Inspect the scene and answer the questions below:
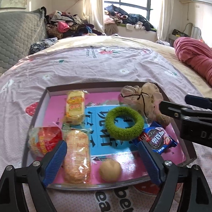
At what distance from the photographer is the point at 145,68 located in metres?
0.386

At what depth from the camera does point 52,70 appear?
36.3 centimetres

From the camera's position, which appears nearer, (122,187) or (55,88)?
(122,187)

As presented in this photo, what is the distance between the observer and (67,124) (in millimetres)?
206

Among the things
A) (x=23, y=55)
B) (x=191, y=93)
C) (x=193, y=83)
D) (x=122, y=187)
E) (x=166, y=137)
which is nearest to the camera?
(x=122, y=187)

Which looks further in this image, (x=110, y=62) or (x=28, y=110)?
(x=110, y=62)

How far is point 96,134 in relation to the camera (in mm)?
193

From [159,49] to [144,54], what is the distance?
0.468 m

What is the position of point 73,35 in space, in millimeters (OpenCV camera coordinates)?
(-479, -1056, 1283)

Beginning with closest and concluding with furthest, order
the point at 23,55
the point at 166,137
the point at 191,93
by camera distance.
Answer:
the point at 166,137, the point at 191,93, the point at 23,55

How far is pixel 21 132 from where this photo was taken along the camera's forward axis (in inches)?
7.08

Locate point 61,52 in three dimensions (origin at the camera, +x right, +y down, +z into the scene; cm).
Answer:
(-26.2, -32.6, 54.2)

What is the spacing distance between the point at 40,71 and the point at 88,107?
29.5 centimetres

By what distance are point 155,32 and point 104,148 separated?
119.46 inches

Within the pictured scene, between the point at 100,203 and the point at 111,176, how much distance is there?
0.170 ft

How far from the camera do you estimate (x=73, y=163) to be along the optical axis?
12.7 cm

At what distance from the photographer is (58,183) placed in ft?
0.394

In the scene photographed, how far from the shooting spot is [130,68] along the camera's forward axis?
15.01 inches

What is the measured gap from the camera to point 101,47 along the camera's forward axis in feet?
1.993

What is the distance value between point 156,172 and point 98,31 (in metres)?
2.159

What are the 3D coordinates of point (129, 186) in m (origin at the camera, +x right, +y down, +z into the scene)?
(0.038, 0.124, 0.129)

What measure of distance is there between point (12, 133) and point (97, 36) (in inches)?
52.77
